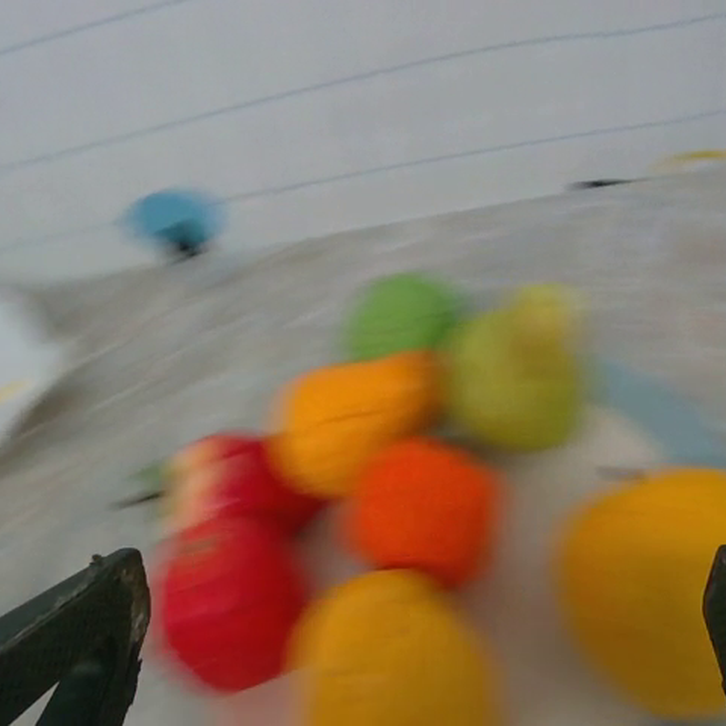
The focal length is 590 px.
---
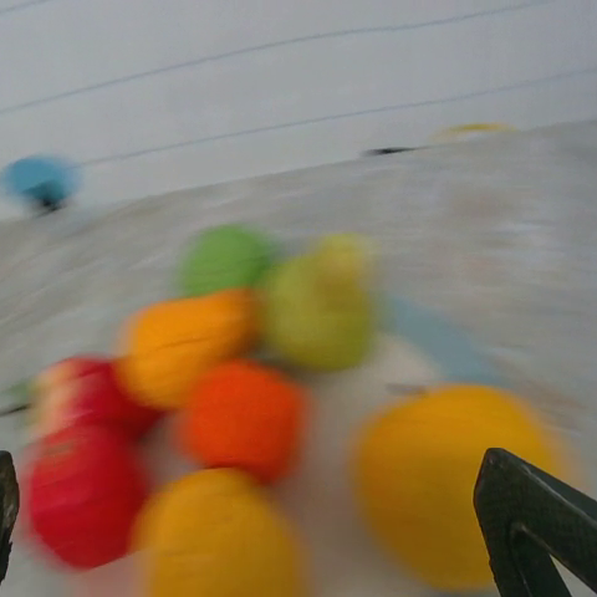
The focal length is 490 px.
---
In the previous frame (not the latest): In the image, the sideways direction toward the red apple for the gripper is left.
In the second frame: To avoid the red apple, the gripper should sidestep right.
